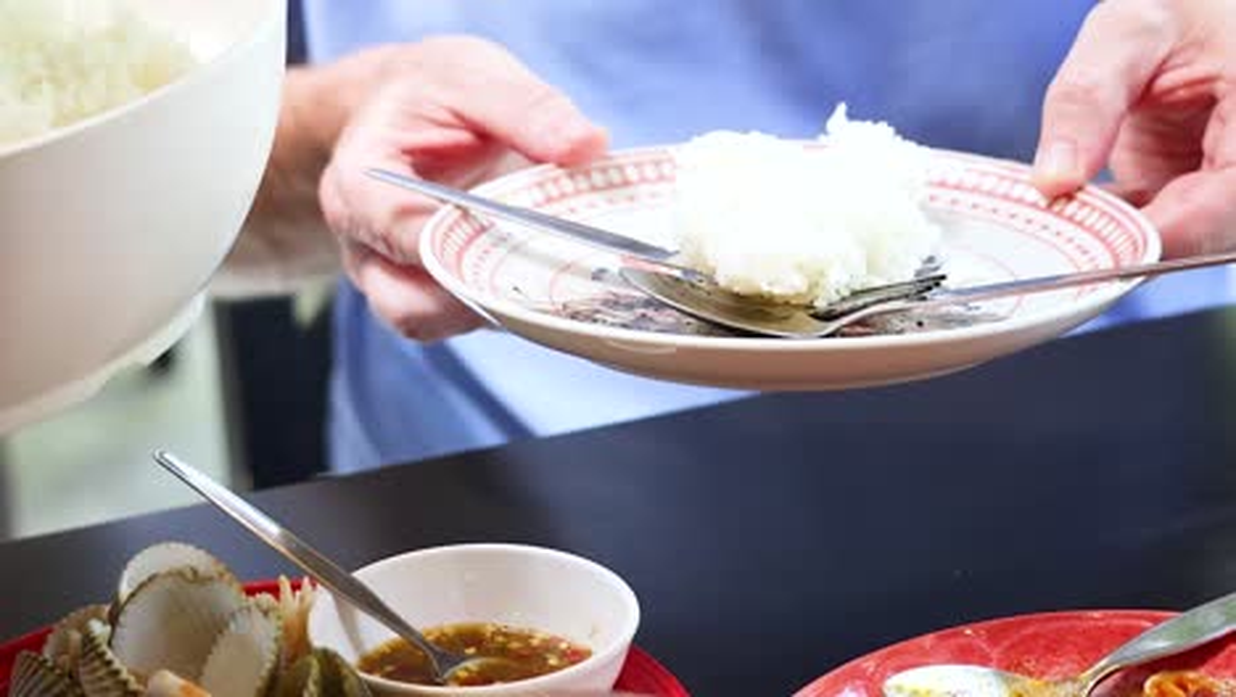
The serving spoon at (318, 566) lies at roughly 0.84 m from the camera.
